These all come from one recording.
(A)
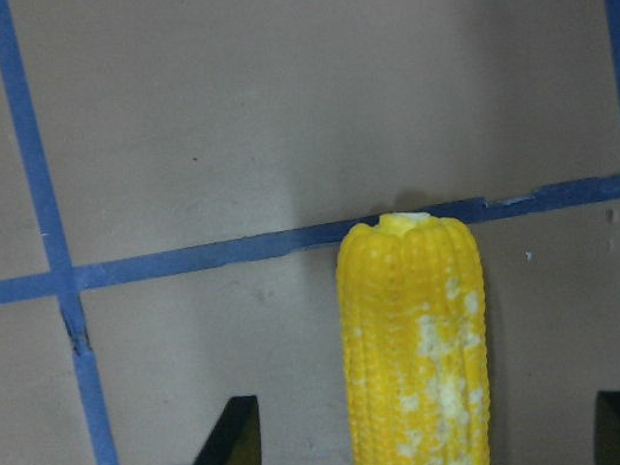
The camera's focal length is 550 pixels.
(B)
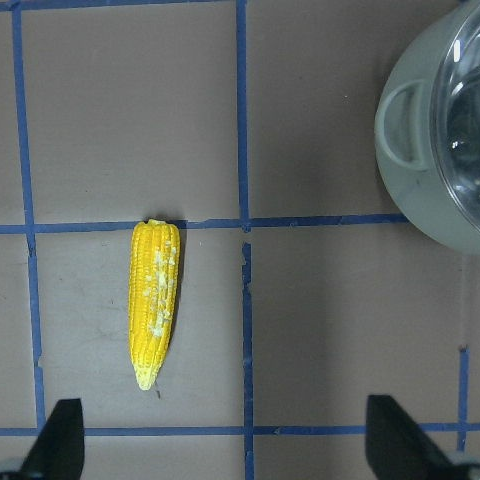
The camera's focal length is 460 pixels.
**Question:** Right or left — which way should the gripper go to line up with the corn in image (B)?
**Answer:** left

